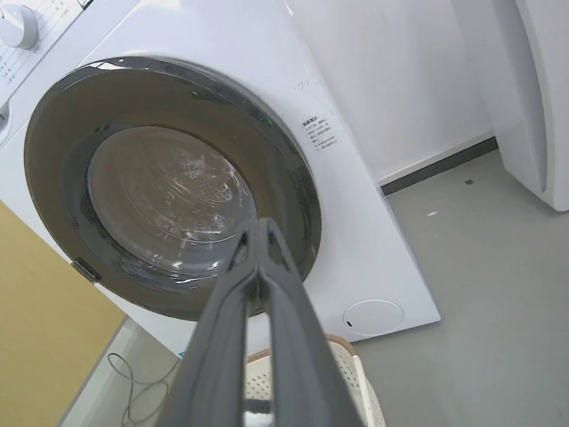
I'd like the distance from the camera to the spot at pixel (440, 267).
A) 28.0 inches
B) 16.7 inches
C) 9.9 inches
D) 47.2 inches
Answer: A) 28.0 inches
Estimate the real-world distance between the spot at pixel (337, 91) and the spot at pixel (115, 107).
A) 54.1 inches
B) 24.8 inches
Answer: B) 24.8 inches
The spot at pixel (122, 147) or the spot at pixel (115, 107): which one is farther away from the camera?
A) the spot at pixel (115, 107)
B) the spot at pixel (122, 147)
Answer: B) the spot at pixel (122, 147)
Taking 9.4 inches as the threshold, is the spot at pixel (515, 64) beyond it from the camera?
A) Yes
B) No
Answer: A) Yes
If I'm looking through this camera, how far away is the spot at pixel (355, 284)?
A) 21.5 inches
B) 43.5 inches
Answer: A) 21.5 inches
